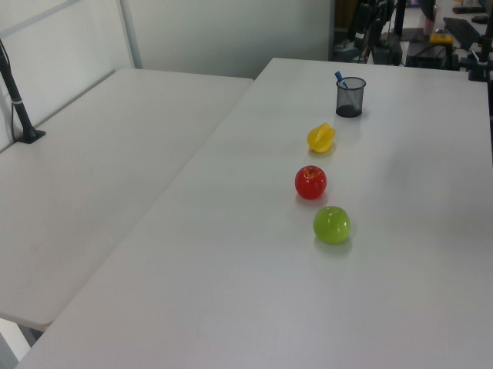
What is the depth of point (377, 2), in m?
1.08
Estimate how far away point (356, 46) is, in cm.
113.0
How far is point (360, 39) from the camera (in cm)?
110.9
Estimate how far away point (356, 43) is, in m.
1.12
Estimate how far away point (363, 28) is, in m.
1.08
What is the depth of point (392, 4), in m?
1.15
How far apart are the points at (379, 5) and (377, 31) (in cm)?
9.5
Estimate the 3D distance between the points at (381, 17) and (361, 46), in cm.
9.8
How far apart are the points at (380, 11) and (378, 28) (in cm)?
8.4
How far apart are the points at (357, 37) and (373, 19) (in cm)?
5.3
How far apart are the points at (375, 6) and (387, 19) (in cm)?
10.7
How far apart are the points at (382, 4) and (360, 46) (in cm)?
10.5
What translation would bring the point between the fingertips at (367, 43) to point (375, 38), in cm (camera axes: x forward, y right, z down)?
2.6, 2.8, -2.0
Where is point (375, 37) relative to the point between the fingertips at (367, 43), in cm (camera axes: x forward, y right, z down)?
2.5, 2.8, -2.3
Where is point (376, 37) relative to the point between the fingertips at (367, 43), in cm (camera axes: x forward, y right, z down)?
2.4, 2.9, -2.3
